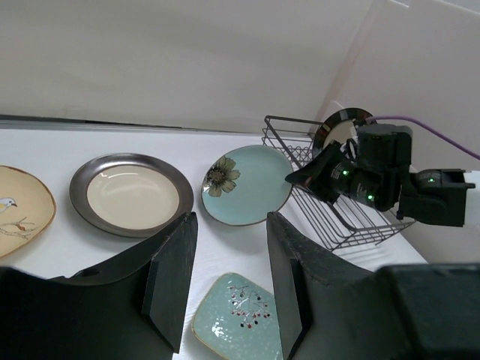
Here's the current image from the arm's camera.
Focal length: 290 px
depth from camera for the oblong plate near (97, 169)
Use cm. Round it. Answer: Looks like 57 centimetres.
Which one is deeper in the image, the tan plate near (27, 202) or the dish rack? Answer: The dish rack sits farther back.
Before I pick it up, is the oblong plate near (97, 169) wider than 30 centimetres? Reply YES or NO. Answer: NO
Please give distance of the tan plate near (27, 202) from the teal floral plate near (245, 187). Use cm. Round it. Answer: roughly 38 centimetres
